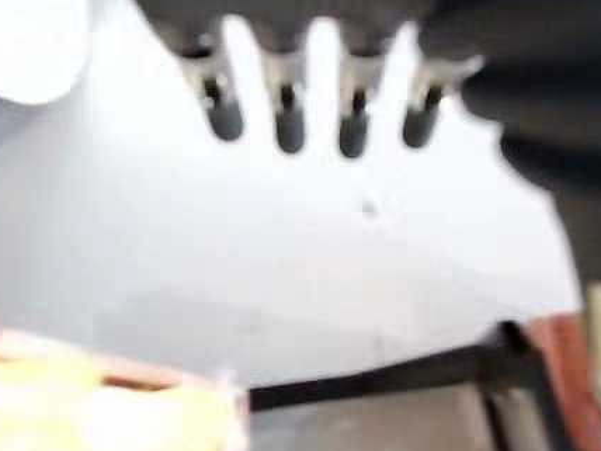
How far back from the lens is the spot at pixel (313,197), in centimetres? 89.8
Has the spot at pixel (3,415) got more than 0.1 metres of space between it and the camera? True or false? true
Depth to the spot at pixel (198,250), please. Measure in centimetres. 82.4
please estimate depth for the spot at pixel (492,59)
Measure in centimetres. 6.2
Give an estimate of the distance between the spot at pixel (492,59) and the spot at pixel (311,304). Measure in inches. 28.9
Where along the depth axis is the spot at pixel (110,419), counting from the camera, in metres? 0.280
